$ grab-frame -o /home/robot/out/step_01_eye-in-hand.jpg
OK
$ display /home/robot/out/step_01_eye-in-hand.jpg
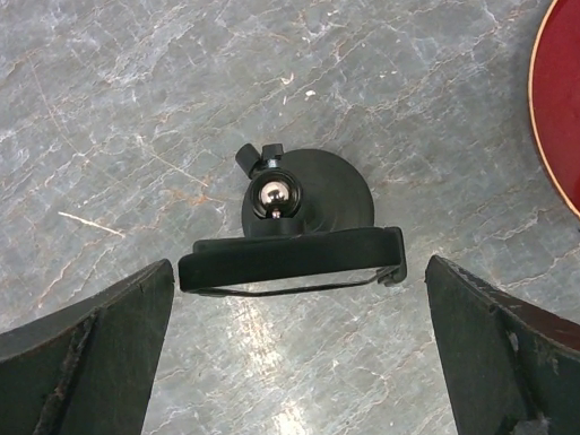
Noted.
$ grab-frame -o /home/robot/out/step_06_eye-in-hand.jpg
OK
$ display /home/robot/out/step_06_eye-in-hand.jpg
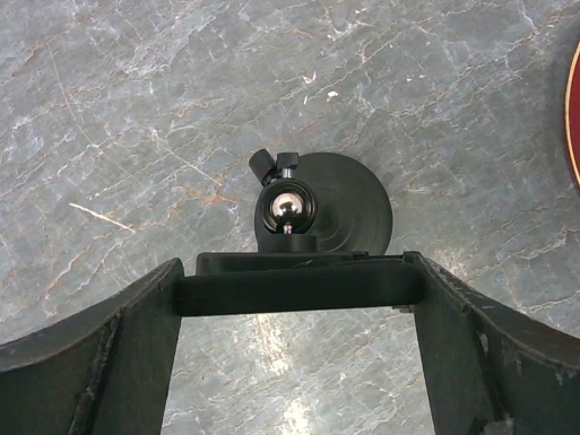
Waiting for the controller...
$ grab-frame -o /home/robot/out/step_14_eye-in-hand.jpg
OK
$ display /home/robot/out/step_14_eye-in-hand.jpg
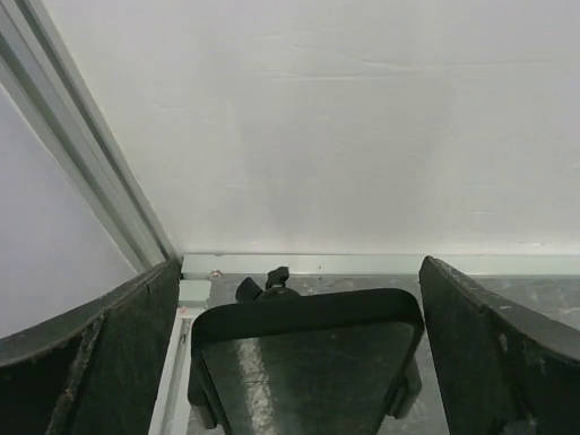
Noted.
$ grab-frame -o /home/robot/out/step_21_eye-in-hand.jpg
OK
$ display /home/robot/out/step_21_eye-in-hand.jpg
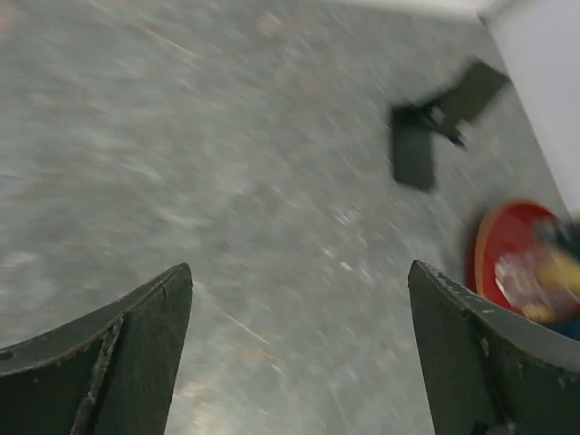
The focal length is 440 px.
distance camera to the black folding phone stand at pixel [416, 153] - 57.4 centimetres.
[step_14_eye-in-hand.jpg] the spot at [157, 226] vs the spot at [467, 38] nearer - The spot at [467, 38].
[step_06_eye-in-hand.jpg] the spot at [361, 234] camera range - 34.5 centimetres.
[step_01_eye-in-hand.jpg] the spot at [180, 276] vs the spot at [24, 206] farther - The spot at [24, 206].
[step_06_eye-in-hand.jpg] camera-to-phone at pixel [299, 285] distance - 12.5 centimetres.
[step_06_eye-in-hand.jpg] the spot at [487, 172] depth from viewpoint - 34.8 centimetres.
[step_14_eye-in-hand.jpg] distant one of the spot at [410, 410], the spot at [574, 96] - The spot at [410, 410].
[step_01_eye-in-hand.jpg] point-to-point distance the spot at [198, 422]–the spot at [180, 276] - 28.8 centimetres.
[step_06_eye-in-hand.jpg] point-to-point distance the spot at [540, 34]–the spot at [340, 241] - 23.3 centimetres.
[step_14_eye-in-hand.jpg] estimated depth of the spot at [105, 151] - 32.9 centimetres.
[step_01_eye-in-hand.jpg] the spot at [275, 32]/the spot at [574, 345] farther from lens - The spot at [275, 32].
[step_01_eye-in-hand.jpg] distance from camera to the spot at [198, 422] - 38.3 centimetres.
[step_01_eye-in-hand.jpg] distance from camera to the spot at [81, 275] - 40.8 centimetres.
